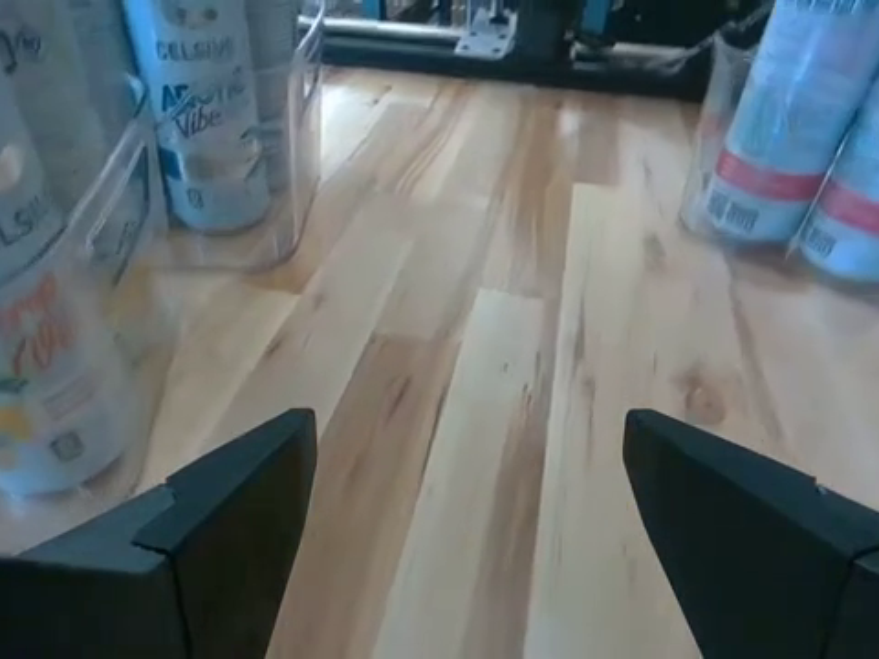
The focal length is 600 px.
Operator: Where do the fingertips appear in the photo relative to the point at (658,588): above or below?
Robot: Above
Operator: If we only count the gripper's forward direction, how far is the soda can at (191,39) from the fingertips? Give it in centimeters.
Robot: ~21.0cm
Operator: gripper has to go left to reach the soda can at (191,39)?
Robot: Yes
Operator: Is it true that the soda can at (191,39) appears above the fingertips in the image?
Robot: Yes
